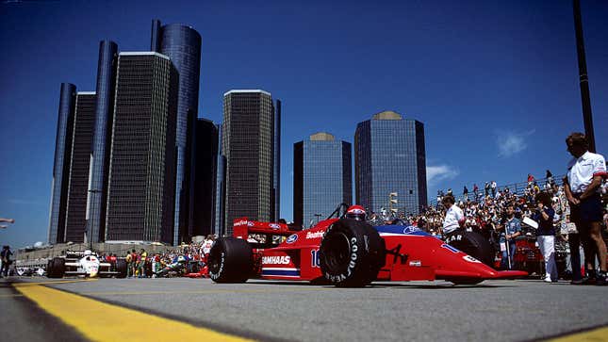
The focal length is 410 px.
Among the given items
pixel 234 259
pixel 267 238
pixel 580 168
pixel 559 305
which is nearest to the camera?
pixel 559 305

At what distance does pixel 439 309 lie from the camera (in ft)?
7.89

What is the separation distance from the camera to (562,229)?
1122 centimetres

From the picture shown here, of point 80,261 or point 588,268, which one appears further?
point 80,261

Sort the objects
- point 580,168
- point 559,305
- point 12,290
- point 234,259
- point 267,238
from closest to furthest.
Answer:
point 559,305, point 12,290, point 580,168, point 234,259, point 267,238

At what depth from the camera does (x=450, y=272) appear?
5094mm

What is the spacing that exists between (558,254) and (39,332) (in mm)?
10959

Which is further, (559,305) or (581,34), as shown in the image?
(581,34)

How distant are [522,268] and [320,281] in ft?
23.4

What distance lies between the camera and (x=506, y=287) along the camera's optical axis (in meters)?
5.11

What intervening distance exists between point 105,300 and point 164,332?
6.31 ft

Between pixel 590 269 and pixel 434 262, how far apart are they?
7.23 ft

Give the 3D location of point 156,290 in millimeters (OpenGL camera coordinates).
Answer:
(-1747, -1413, -4879)

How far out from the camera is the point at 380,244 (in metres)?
4.96

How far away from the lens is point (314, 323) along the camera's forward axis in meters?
1.83

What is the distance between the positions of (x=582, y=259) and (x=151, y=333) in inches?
485

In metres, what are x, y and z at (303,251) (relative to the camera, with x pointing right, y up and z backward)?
(-0.02, -1.31, -6.78)

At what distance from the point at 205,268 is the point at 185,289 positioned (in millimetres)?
8663

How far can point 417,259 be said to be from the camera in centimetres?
543

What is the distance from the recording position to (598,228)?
5.38 metres

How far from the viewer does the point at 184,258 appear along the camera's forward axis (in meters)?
22.0

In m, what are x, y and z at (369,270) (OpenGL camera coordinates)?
(0.78, -1.18, -4.88)

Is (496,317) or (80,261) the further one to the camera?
(80,261)
